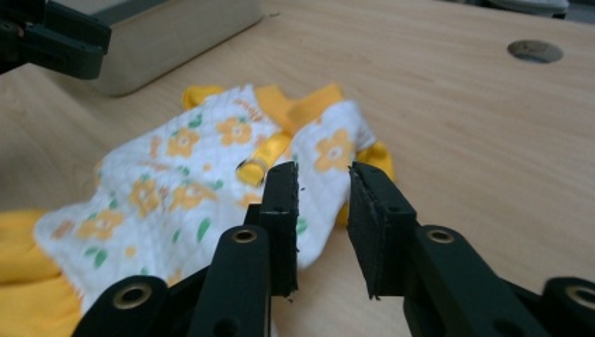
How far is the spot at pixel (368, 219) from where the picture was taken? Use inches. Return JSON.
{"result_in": 3.3}
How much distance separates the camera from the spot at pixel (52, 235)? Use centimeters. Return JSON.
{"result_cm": 20.2}
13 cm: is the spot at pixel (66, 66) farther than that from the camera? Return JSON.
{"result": true}
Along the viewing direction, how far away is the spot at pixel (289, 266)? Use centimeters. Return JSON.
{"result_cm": 7.7}
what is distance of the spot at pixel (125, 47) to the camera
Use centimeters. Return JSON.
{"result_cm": 31.7}
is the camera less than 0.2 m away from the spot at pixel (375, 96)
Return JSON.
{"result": false}
